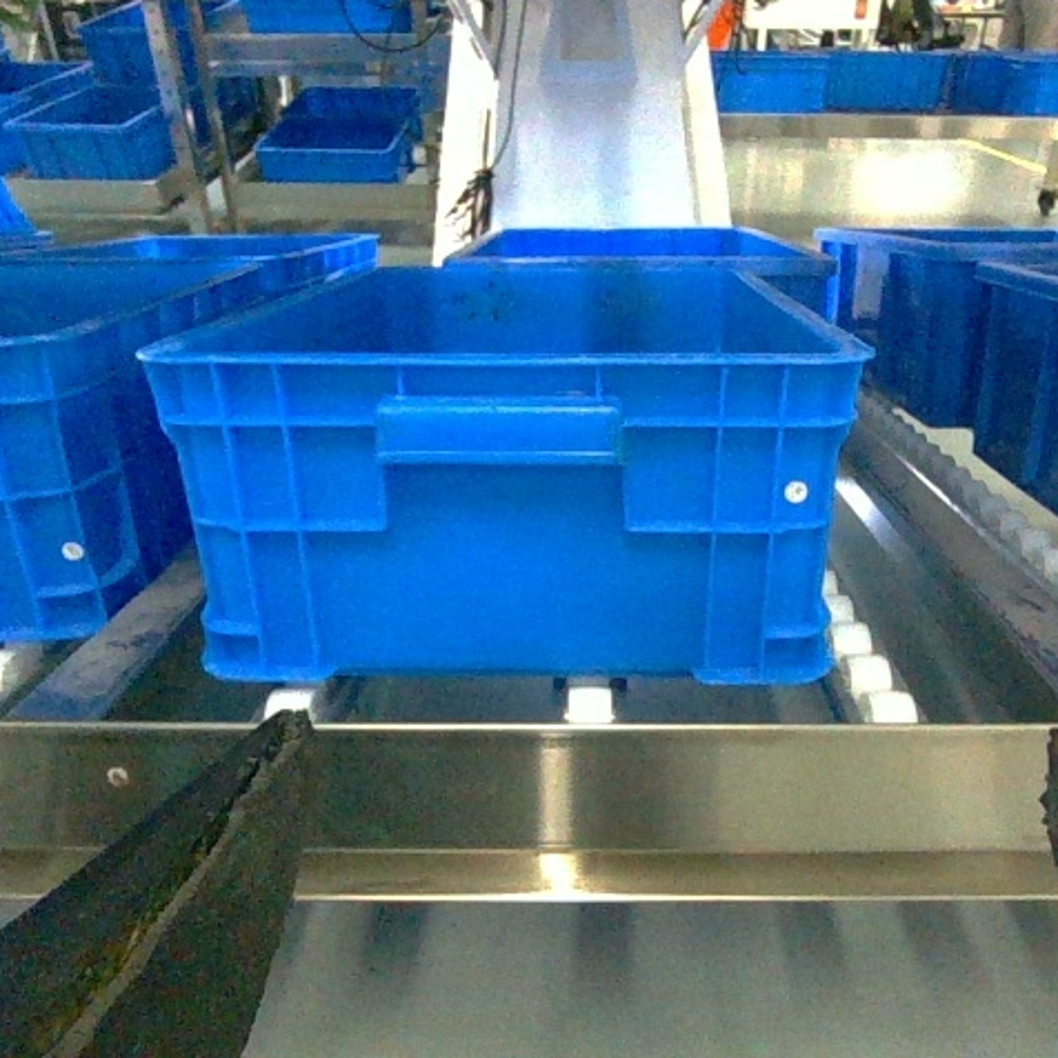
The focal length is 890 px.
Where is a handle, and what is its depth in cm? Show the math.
Pixel: (427, 430)
Endpoints: (378, 431), (619, 431)
Size in pixels = 619 - 378 = 241 px
Physical size ~ 10.1 cm
Distance from the camera = focal length * physical size / size in pixels = 890 * 10.1 / 241 = 37.3 cm
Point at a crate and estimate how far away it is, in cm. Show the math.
Pixel: (461, 467)
Endpoints: (185, 471), (834, 474)
Size in pixels = sqrt((834 - 185)**2 + (474 - 471)**2) = 649 px
Physical size ~ 29.2 cm
Distance from the camera = focal length * physical size / size in pixels = 890 * 29.2 / 649 = 40.0 cm
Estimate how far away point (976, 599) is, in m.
0.525
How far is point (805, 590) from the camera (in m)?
0.421
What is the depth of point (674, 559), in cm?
41.4
